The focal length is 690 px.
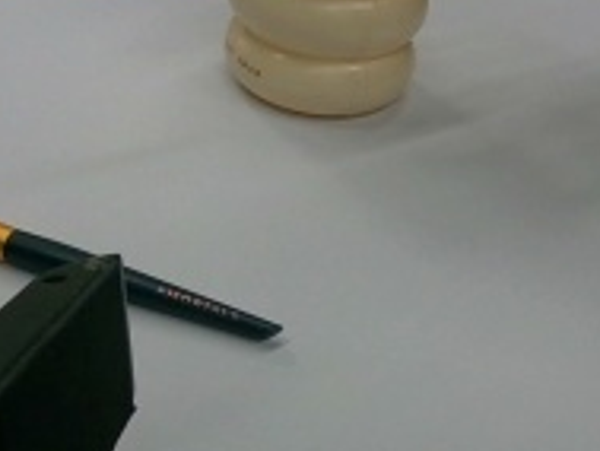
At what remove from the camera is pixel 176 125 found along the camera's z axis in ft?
1.122

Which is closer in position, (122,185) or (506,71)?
(122,185)

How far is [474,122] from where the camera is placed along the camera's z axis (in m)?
0.377

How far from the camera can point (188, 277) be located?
262 mm

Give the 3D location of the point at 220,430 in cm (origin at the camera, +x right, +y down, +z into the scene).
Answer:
(-2.4, 6.3, 21.2)

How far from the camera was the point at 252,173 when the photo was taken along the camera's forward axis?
1.042 feet

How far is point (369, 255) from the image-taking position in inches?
11.10

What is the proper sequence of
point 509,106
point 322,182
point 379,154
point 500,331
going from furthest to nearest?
point 509,106 > point 379,154 > point 322,182 > point 500,331

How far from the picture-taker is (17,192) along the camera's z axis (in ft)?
0.948

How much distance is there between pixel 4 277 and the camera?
0.252m

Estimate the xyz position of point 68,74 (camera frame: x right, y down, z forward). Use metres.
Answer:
(-0.120, -0.079, 0.368)

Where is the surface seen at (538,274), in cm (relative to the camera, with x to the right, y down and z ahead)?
(10.0, 2.1, 28.4)

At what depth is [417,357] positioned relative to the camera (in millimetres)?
242

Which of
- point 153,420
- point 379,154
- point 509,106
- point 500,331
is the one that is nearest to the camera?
point 153,420

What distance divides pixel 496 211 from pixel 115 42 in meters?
0.235

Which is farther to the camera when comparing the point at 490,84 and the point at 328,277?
the point at 490,84

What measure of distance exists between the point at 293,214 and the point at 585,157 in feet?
0.560

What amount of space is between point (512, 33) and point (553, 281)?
256 mm

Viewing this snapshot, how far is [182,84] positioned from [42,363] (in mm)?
316

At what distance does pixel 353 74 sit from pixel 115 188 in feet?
0.423

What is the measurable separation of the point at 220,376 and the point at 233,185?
0.106 metres

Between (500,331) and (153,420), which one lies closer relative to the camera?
(153,420)

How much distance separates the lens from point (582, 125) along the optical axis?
38.8 centimetres
